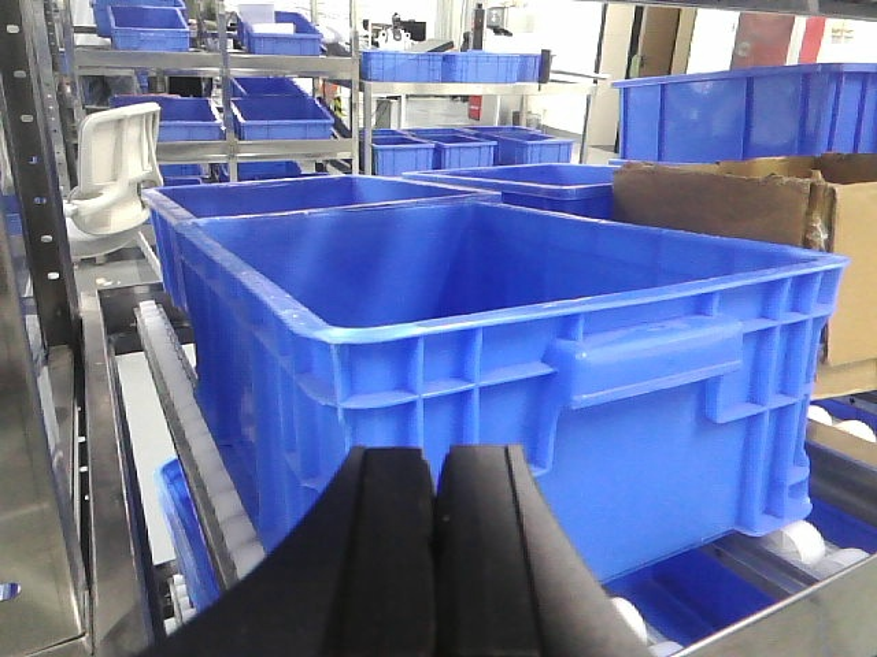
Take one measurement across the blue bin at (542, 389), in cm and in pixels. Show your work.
Physical size ≈ 42.6 cm
Edge pixels: (198, 357), (805, 415)
Size in the image = √((805 − 198)² + (415 − 357)²) = 610 px
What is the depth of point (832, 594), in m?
0.332
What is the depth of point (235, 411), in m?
0.454
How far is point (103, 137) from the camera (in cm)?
190.8
